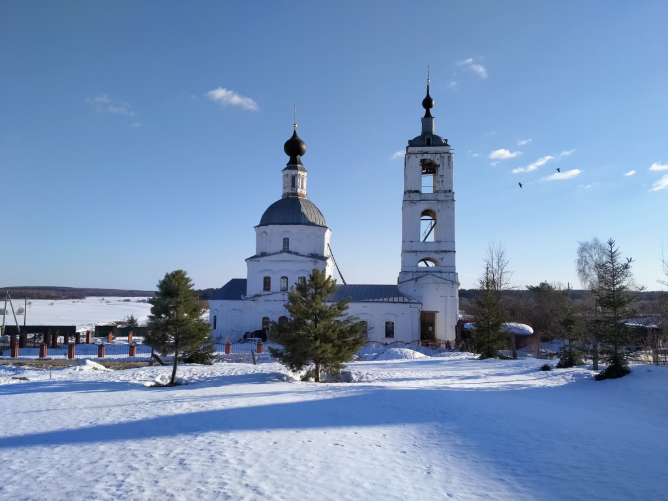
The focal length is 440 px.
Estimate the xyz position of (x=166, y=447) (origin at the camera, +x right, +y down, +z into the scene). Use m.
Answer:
(-2.80, 3.29, 7.31)

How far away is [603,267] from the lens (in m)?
16.1

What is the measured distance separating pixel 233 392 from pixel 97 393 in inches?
155

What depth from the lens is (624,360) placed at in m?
14.8

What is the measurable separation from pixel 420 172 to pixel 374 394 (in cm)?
2200

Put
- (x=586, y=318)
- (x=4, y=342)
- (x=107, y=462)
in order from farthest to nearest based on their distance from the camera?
(x=4, y=342) → (x=586, y=318) → (x=107, y=462)

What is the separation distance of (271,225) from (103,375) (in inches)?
718

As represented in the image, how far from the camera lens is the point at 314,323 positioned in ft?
50.6

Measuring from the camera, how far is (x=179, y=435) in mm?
8016

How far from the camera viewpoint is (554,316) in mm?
39219

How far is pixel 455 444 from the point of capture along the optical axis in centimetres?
772

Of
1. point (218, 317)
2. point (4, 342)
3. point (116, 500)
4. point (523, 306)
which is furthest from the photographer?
point (523, 306)

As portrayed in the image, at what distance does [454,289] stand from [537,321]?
18467 mm

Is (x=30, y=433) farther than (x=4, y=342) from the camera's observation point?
No

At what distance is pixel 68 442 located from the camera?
7617 millimetres

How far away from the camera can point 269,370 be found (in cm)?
1781

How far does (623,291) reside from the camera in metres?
15.5

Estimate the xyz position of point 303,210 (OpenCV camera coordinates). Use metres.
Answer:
(-2.35, -3.05, 33.25)

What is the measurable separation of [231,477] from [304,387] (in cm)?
787

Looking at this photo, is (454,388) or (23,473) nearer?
(23,473)

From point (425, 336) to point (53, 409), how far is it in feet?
81.3

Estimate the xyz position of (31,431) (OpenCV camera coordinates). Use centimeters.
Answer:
(-579, 346, 838)

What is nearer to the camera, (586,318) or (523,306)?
(586,318)
